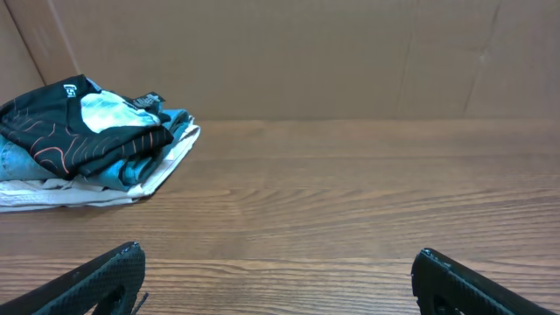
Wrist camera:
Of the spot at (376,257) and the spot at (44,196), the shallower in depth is the spot at (376,257).
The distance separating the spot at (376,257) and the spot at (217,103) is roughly 45 centimetres.
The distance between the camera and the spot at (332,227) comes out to 34 centimetres.
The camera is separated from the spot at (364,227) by 34 centimetres.
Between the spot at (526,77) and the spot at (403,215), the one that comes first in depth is the spot at (403,215).
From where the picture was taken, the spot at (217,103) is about 61 centimetres away.
